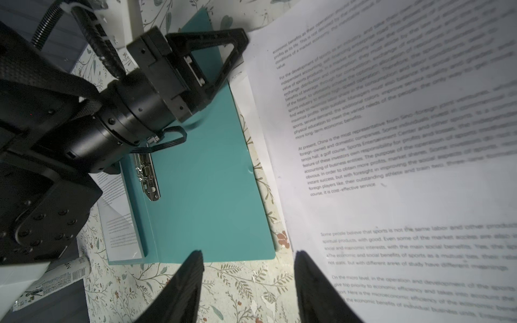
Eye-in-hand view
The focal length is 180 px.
Operator: If you number the objects in this photo along a horizontal line so that the metal clip near x=144, y=167 gets a larger number than the page near x=383, y=82, do you start counting from the right or left?
Robot: Right
Operator: Rotate the picture so its right edge becomes the top. Is the page near x=383, y=82 now above or below the metal clip near x=144, y=167?
Robot: Above
Operator: If the photo were a map with north at the top, would the metal clip near x=144, y=167 be south of the page near x=383, y=82?
Robot: Yes
Operator: If your eyes travel down the frame, which of the metal clip near x=144, y=167 or the page near x=383, y=82 is the final one they meet?
Robot: The metal clip
Operator: If the metal clip near x=144, y=167 were picked up and set down right beside the page near x=383, y=82, would it have moved mostly toward the camera or away from the camera?
Robot: Toward the camera
